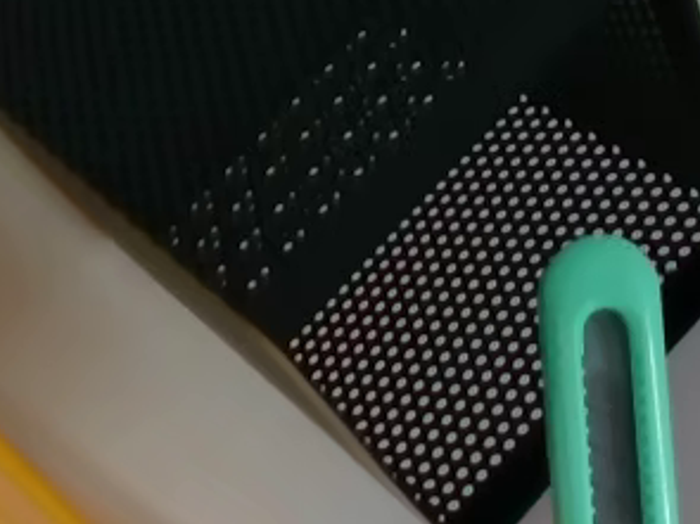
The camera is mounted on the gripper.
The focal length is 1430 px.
Operator: What's the distance from my viewpoint to the surface at (518,392)?
A) 0.331 m
B) 0.474 m
C) 0.232 m
Robot: C
Operator: Between the surface at (615,207) and the surface at (527,285), what's the distance?
Robot: 0.019 m
Operator: Work out how much farther the surface at (615,207) lies from the camera than the surface at (371,46) does.
A) 0.052 m
B) 0.080 m
C) 0.123 m
D) 0.034 m
Robot: A
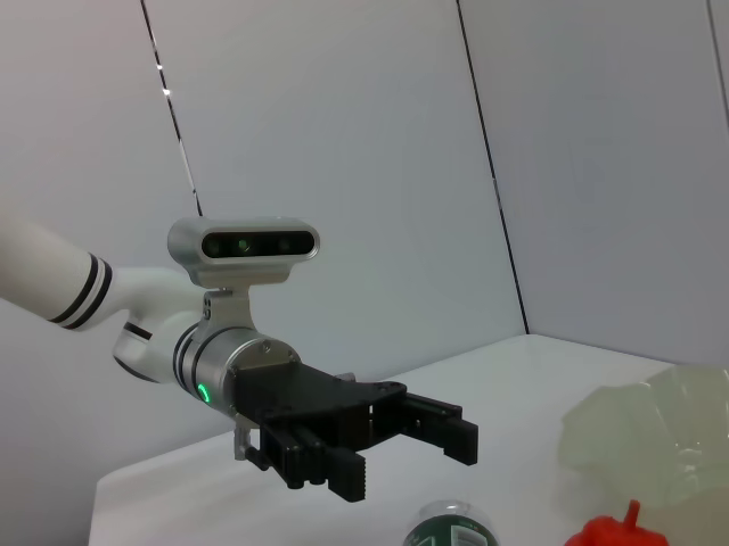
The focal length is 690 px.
Operator: What's the distance from my viewpoint to the surface at (343,284)?
A) 0.450 m
B) 0.646 m
C) 0.927 m
D) 1.331 m
Robot: C
Operator: Between the surface at (583,167) and the surface at (157,96), what's the distance?
A) 0.510 m
B) 0.347 m
Robot: A
Operator: Work out how much farther the surface at (539,159) lies from the camera than the surface at (545,457) does.
A) 0.134 m
B) 0.064 m
C) 0.282 m
Robot: C
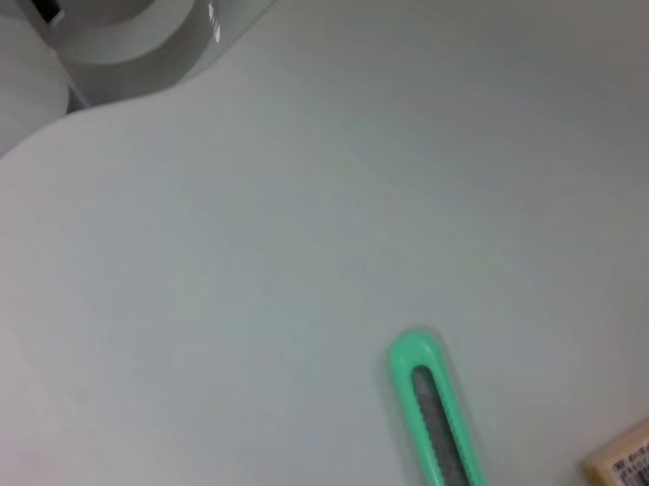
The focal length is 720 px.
Operator: What's the distance from my viewpoint to the surface at (189,226)?
A) 0.382 m
B) 0.211 m
C) 0.694 m
D) 1.259 m
Robot: B
Operator: Between the surface at (58,106) and the surface at (176,294), what's the distance?
A) 0.283 m
B) 2.303 m
C) 0.569 m
D) 1.145 m
Robot: C
